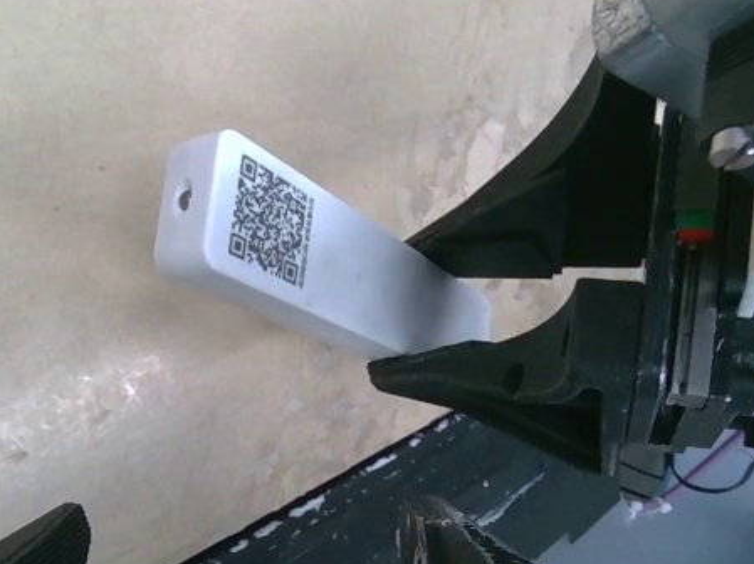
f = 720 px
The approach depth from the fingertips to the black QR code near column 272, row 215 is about 7.0 cm.
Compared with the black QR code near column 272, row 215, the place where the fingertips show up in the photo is lower.
